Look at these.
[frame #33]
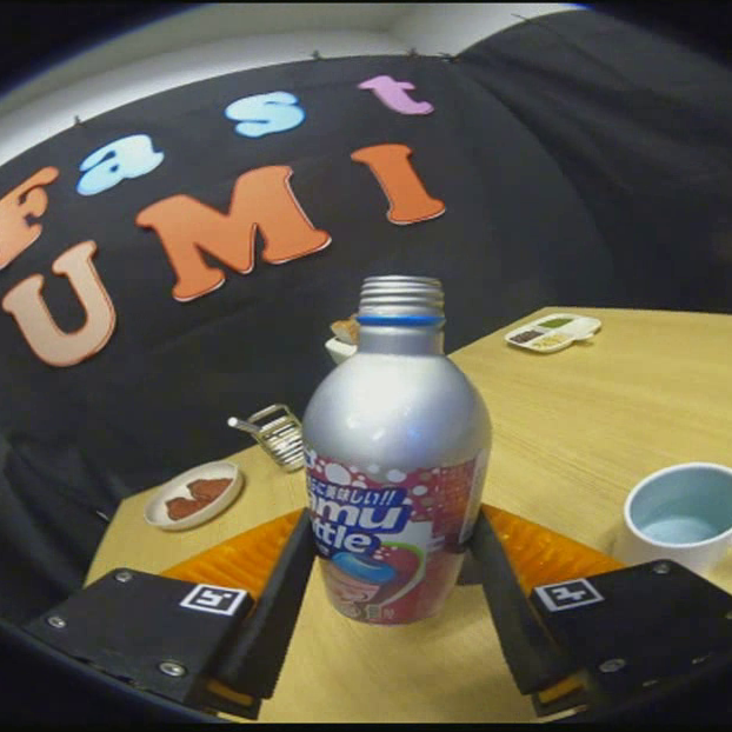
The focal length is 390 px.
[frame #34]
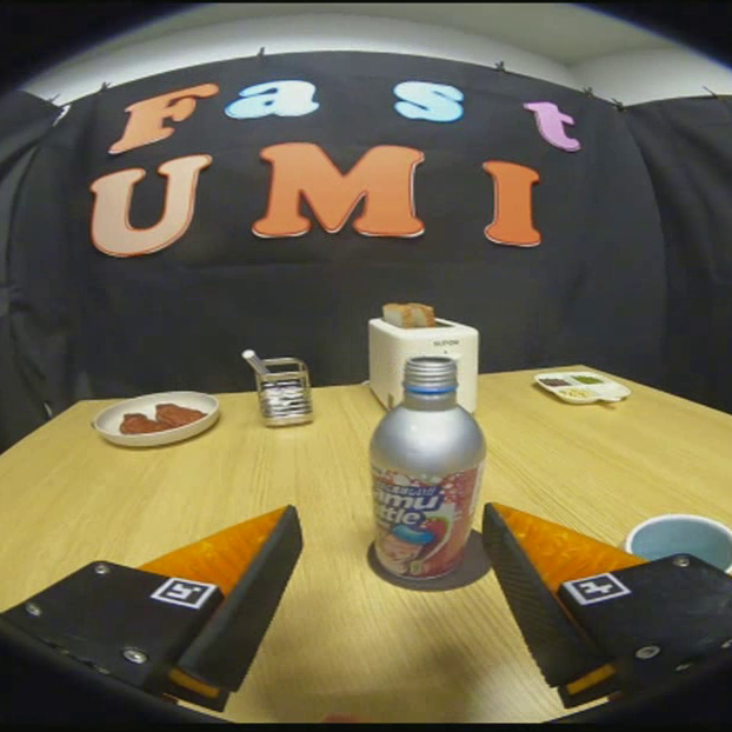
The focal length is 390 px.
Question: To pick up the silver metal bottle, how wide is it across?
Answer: 0.060 m.

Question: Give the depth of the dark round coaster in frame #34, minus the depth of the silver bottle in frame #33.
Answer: 0.120 m.

